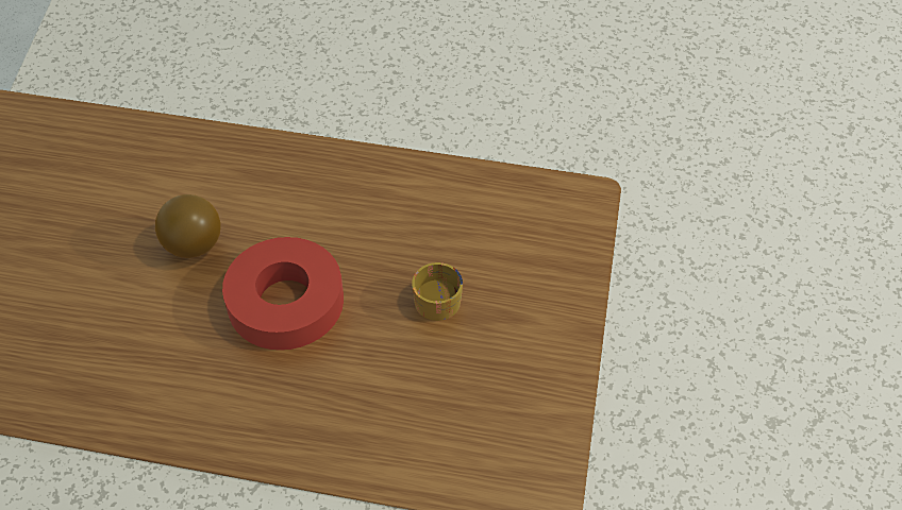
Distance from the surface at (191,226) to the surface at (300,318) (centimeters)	9.1
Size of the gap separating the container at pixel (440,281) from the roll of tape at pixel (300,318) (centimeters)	4.2
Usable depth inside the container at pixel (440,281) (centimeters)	1.5
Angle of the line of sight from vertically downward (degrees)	38
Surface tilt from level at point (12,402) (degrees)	0
